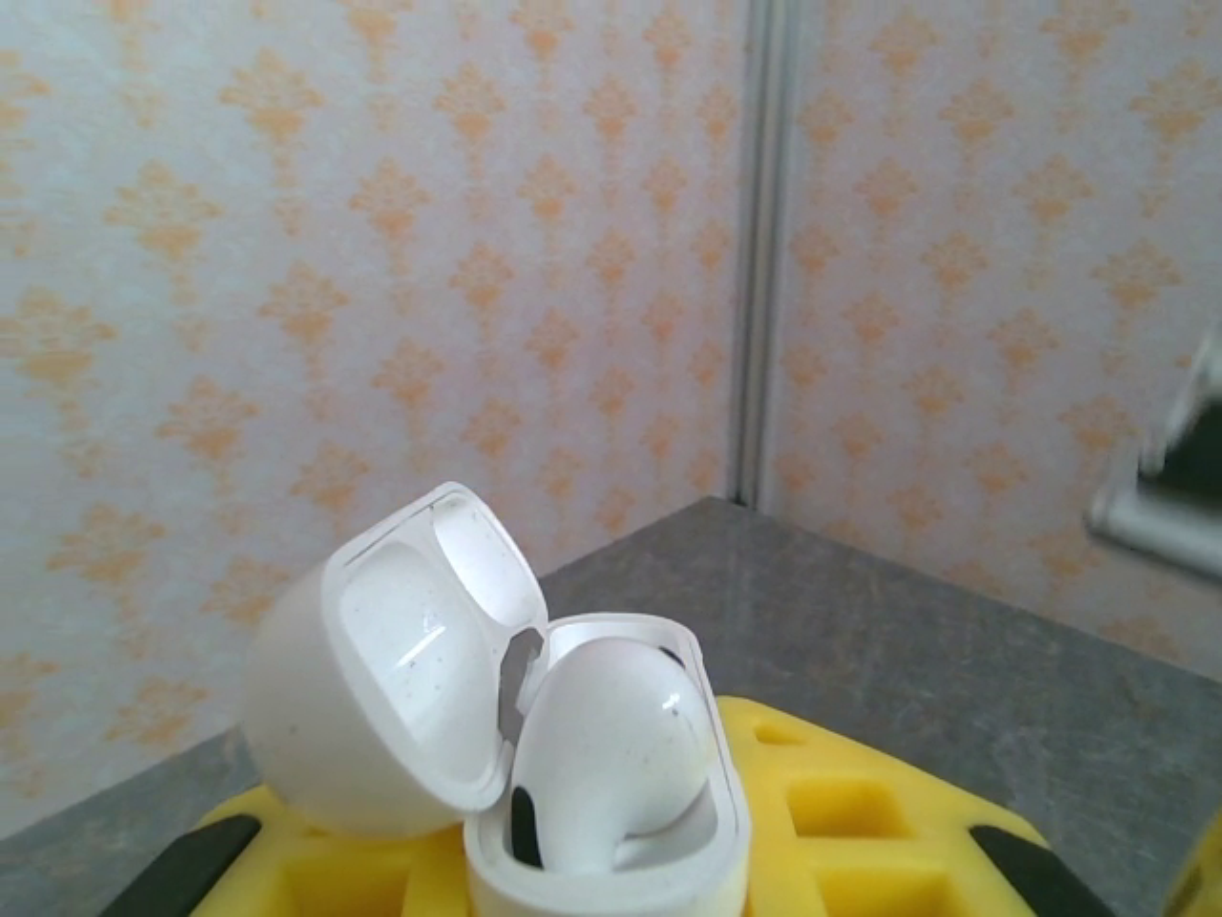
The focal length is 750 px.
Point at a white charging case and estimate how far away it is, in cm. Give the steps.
Location: (401, 663)
Endpoints: (288, 590), (745, 882)
Apparent size = √((745 − 288)² + (882 − 590)²) = 542 px
Physical size ≈ 4.1 cm
Distance from the camera = focal length × physical size / apparent size = 750 × 4.1 / 542 = 5.7 cm
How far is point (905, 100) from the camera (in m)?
0.665
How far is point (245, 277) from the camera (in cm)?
46.2
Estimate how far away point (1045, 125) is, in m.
0.597
